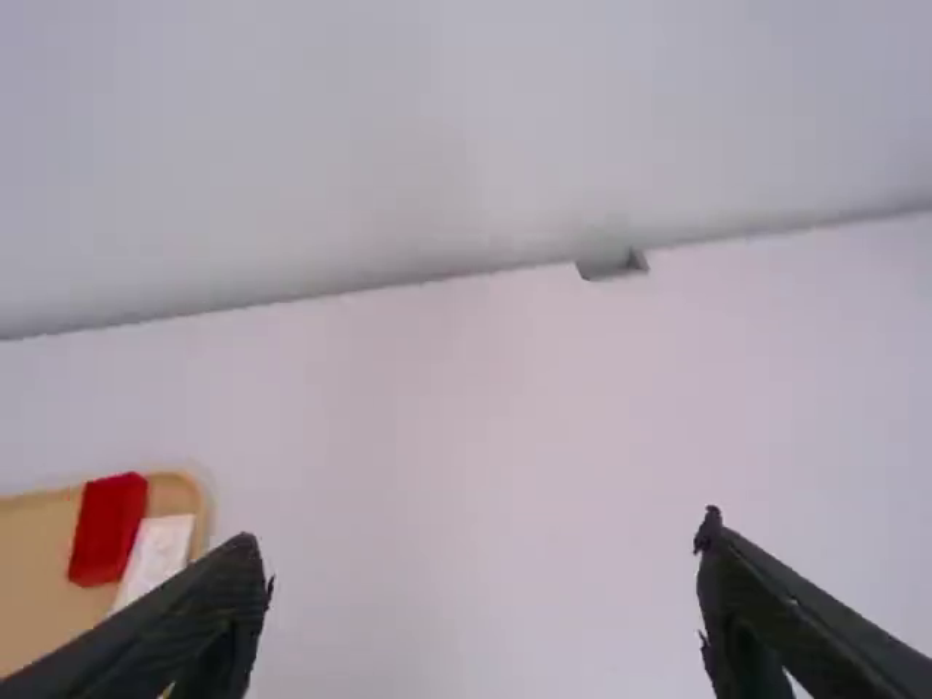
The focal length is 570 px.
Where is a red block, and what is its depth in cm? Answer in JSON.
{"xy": [109, 529], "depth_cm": 34.9}
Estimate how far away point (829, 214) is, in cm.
58.2
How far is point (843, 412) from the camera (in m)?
0.429
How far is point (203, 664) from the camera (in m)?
0.080
